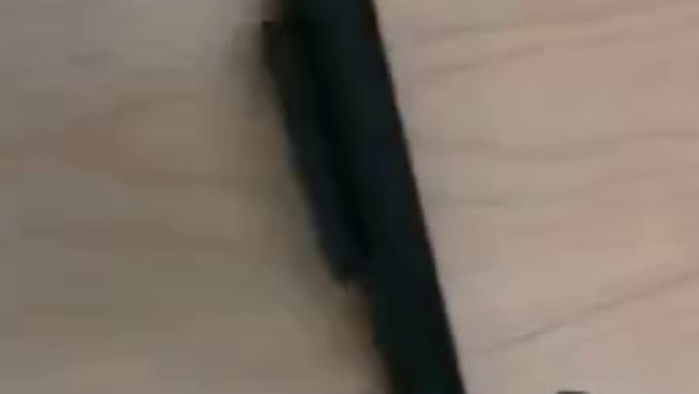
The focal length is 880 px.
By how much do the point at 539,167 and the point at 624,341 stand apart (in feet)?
0.112

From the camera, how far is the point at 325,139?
0.103 m

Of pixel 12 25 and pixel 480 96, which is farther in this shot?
pixel 480 96

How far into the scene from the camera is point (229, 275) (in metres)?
0.105

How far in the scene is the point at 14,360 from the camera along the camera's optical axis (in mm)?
97

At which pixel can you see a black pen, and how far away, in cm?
[412, 305], 11.1 cm

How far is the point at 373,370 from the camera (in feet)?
0.380

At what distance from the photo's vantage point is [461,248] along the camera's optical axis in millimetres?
118

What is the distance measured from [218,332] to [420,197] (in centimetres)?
3.1

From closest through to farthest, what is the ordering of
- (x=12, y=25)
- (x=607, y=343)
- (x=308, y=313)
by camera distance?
(x=12, y=25) < (x=308, y=313) < (x=607, y=343)

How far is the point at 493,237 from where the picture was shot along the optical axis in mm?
120

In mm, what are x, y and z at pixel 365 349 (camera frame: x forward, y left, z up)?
(115, -2, -20)

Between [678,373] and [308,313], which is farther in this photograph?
[678,373]

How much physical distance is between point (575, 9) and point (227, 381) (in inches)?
2.59

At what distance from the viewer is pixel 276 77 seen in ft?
0.333

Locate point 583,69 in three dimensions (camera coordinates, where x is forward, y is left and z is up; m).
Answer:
(0.120, -0.032, 0.017)

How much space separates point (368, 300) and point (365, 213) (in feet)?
0.042

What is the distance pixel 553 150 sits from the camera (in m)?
0.121
